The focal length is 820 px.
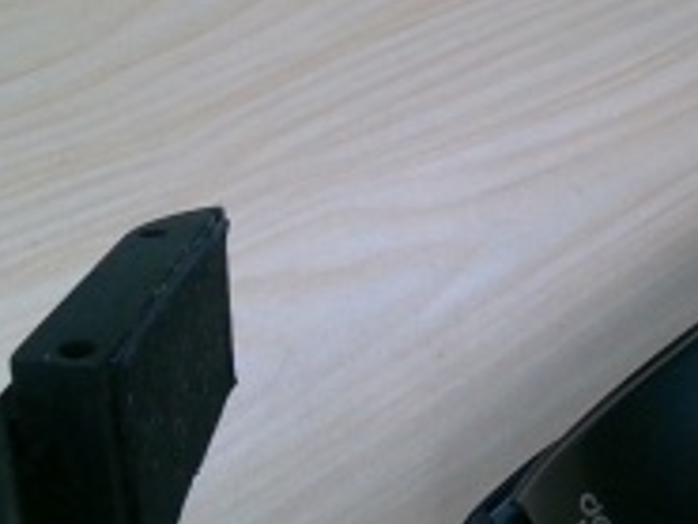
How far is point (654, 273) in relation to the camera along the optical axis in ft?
0.731

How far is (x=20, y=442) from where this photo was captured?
0.079 meters

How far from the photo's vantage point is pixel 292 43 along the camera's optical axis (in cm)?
26.6

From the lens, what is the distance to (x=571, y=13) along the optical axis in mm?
279

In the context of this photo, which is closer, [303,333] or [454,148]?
[303,333]

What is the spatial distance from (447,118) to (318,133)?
0.040m

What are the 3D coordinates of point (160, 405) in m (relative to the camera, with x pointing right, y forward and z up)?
(-0.019, 0.087, -0.015)

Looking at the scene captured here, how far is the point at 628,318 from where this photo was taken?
8.46 inches

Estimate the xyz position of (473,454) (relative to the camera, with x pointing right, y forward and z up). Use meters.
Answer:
(0.030, 0.195, -0.046)

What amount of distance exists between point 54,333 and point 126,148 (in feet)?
0.551

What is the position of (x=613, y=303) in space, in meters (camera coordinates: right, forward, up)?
(0.072, 0.217, -0.011)

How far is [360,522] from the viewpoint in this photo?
0.609 feet

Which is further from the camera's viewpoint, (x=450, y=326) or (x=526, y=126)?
(x=526, y=126)

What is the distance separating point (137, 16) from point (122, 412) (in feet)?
0.716

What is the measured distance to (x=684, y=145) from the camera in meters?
0.248

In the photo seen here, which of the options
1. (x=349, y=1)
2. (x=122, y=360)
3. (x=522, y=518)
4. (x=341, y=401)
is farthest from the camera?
(x=349, y=1)

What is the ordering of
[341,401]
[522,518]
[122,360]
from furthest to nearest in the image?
[341,401] > [522,518] > [122,360]

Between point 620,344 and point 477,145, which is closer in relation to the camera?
point 620,344

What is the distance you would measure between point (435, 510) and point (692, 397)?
74 millimetres

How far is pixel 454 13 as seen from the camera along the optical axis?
0.907 ft

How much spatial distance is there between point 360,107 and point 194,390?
167 millimetres

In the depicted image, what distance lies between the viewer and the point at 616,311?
8.51 inches
